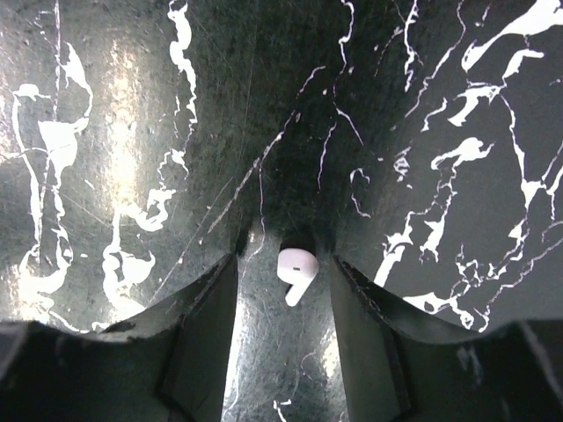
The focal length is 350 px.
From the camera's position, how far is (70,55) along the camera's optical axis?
0.389 feet

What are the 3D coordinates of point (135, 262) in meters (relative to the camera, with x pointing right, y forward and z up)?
(-0.068, 0.157, -0.022)

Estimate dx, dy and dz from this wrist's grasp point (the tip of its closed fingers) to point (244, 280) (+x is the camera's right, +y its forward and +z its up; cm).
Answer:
(-1.7, 1.3, -1.2)

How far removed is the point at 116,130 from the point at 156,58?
3.2cm

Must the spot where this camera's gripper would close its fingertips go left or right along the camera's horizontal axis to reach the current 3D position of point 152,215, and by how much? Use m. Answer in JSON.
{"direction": "left", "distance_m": 0.055}

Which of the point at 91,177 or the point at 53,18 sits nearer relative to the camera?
the point at 53,18

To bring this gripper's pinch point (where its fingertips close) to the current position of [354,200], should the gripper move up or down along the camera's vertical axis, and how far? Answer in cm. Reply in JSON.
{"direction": "up", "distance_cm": 2.5}

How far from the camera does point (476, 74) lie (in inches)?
4.82

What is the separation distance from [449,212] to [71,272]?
173 millimetres

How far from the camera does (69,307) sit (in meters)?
0.169

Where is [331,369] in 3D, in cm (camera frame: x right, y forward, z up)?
(2.6, 19.1, -8.6)

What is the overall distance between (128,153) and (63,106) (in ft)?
0.090

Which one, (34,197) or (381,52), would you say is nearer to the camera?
(381,52)

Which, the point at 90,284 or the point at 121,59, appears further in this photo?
the point at 90,284

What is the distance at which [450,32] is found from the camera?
0.116m

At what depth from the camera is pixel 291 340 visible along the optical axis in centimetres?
18.0

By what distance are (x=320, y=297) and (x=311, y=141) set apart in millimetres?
77

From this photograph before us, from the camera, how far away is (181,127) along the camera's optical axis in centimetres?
13.0

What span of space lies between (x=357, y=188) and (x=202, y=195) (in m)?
0.064

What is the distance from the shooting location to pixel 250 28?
4.54 inches

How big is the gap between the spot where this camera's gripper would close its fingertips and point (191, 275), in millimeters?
45

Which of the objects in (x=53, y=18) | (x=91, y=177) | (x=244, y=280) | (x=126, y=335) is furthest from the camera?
(x=244, y=280)

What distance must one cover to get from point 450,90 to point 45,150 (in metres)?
0.156

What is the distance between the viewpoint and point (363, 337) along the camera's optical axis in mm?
82

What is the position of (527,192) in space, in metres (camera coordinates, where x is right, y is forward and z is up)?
(0.102, 0.143, 0.010)

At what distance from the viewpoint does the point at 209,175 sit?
13.9cm

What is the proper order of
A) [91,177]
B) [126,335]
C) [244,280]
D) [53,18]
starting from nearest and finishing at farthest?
[126,335], [53,18], [91,177], [244,280]
